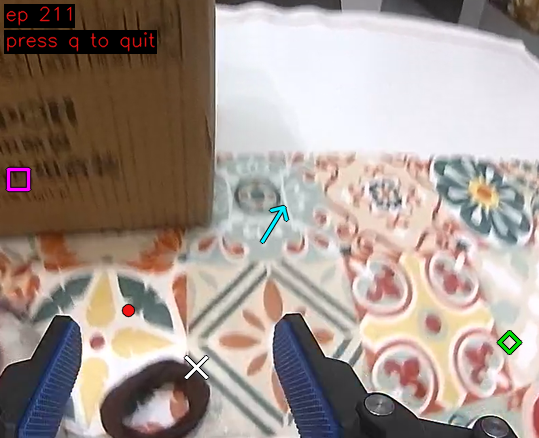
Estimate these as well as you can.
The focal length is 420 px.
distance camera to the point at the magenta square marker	184 mm
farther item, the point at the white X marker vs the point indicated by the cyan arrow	The point indicated by the cyan arrow
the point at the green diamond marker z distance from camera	217 mm
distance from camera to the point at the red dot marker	204 mm
